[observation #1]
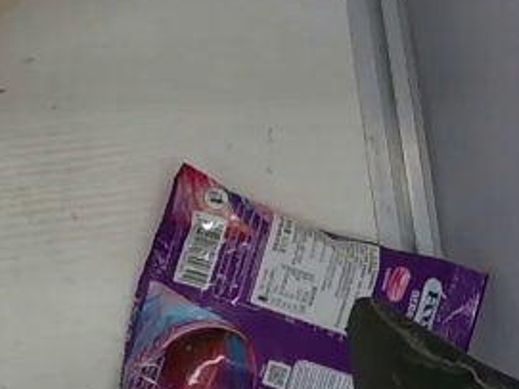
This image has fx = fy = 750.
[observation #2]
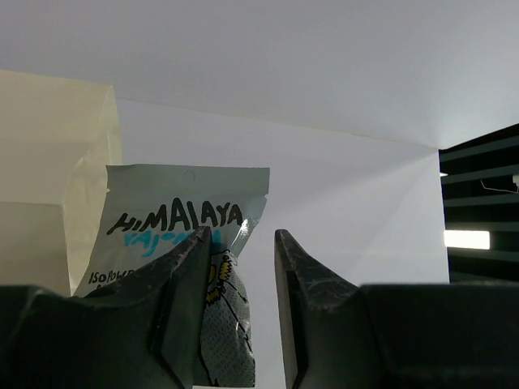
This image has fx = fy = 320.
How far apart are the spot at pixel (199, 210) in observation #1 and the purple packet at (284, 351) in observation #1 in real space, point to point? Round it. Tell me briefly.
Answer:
It's about 8 cm.
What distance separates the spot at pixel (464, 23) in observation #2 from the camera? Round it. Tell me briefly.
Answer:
It's roughly 36 cm from the lens.
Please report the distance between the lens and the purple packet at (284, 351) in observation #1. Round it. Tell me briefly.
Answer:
36 cm, roughly.
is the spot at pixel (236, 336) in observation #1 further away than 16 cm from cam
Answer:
Yes.
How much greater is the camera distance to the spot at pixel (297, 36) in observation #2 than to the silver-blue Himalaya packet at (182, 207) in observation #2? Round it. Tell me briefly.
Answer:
Looks like 23 cm.
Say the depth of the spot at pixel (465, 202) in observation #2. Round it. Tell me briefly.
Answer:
That's 187 cm.
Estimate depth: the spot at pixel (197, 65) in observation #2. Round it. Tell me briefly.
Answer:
46 cm, roughly.
